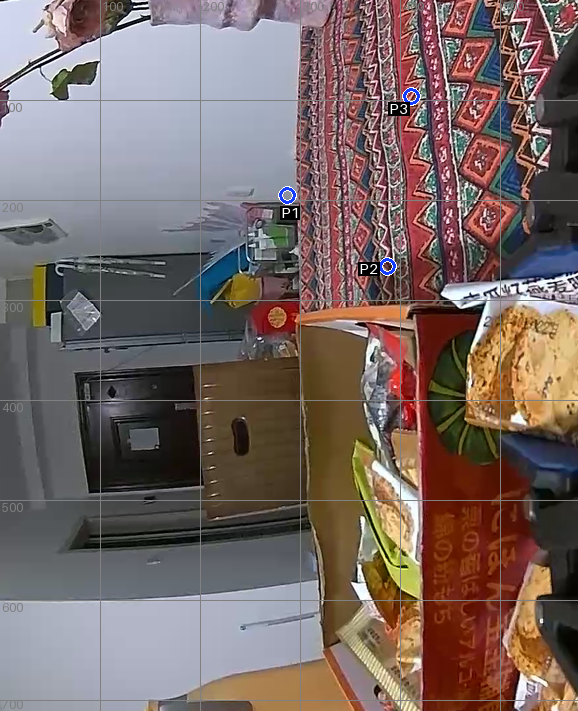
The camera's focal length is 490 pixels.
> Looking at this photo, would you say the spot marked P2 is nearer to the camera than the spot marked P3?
no
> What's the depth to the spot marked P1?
1.95 metres
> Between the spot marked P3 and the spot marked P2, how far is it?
0.14 metres
